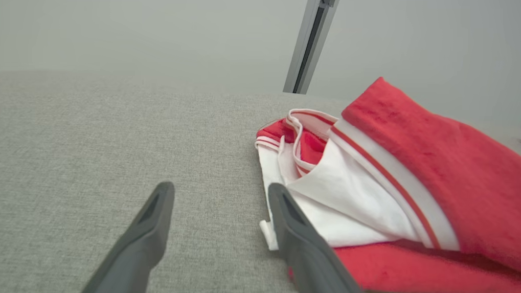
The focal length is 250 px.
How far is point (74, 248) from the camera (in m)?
0.146
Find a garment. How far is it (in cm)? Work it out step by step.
Position in the image: (428, 204)
Edge pixels: (400, 292), (416, 103)
Apparent size = sqrt((416 - 400)^2 + (292 - 103)^2) = 190 px
True size ≈ 11.9 cm
Depth = focal length * true size / apparent size = 250 * 11.9 / 190 = 15.7 cm
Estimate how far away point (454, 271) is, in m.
0.152
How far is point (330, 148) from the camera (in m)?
0.171
